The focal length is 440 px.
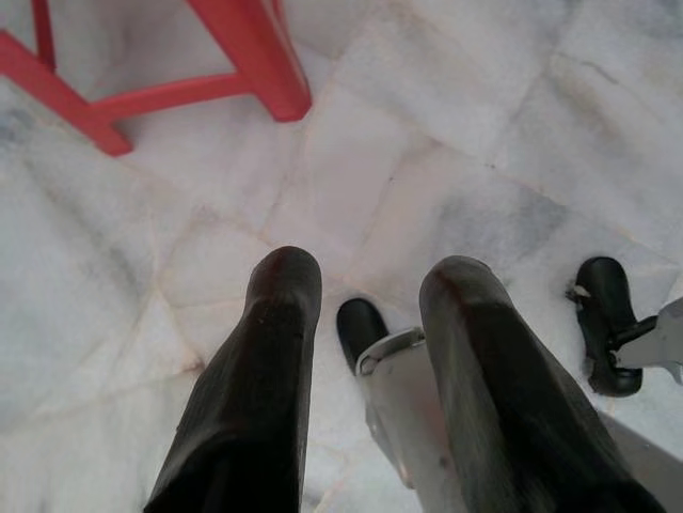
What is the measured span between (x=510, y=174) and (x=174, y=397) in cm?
60.3

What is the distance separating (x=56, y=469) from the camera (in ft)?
2.163

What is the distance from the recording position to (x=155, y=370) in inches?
25.70

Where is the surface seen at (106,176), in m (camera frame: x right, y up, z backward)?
(-0.365, 0.124, -0.665)

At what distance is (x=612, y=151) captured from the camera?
63.8 centimetres

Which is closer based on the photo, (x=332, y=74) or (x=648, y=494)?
(x=648, y=494)

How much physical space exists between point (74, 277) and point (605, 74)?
0.863m

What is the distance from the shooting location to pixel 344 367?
0.636 meters

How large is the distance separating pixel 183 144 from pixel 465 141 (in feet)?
1.404

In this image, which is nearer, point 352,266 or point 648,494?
point 648,494

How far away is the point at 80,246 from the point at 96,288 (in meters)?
0.069

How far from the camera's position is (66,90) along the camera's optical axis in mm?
504

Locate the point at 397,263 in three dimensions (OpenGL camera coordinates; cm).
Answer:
(8.0, -0.9, -64.0)

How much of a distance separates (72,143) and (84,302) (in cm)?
24.8

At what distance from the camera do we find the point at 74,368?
66.1 centimetres

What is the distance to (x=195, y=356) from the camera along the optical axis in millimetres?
650

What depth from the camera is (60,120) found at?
671 millimetres

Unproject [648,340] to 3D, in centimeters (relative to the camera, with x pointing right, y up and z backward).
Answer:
(35.5, -9.6, -49.9)

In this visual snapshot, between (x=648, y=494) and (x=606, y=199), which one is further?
(x=606, y=199)

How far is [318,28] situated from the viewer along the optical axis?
65.9cm

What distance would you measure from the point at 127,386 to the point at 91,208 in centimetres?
27.7
